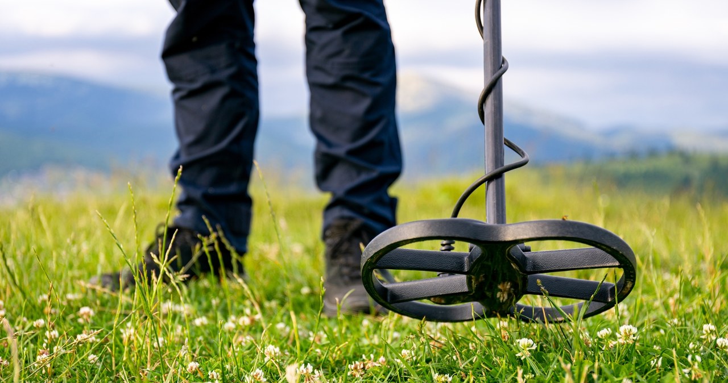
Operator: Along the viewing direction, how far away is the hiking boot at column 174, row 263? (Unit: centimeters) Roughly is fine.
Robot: Somewhere near 163 cm.
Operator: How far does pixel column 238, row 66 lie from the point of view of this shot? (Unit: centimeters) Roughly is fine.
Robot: Close to 160 cm.
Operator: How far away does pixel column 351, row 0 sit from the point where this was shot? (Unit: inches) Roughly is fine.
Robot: 58 in from the camera.
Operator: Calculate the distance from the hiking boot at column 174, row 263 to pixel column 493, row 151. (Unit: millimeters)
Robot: roughly 767 mm
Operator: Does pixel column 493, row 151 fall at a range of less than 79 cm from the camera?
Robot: No.
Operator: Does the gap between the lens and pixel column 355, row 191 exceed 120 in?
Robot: No.
